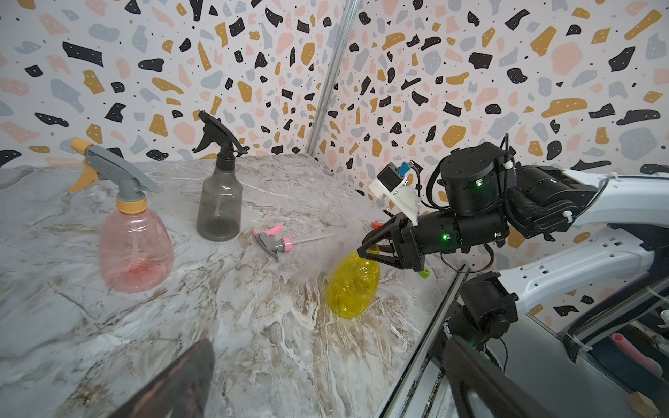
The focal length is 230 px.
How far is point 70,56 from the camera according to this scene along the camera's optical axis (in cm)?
42.9

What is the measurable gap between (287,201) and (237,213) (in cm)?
20.9

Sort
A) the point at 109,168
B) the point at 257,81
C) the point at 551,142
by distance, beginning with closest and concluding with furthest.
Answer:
the point at 109,168, the point at 551,142, the point at 257,81

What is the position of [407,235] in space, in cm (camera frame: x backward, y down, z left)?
(-33.3, 2.4, -11.0)

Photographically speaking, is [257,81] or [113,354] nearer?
[113,354]

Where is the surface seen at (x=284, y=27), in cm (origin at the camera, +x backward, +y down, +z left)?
(-67.4, -51.4, 13.3)

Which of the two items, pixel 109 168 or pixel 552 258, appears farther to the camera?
pixel 552 258

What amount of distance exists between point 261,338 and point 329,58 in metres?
0.869

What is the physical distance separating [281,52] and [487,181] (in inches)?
27.56

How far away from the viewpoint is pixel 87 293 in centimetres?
32.2

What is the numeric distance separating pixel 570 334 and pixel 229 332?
2.726 ft

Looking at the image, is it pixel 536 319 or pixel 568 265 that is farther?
pixel 536 319

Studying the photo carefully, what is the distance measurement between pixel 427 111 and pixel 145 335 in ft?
2.718

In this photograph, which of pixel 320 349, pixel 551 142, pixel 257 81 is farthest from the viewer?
pixel 257 81

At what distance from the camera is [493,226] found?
29.9 cm

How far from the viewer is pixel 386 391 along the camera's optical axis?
0.366 metres

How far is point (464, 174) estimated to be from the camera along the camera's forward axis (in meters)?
0.271

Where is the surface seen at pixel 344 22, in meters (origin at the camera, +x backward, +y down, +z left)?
(-0.793, -0.621, -0.046)

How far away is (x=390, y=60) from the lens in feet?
2.489

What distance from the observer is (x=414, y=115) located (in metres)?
0.757

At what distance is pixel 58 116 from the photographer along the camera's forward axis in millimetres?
457

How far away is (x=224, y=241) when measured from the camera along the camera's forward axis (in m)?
0.476

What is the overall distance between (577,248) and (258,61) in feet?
2.735
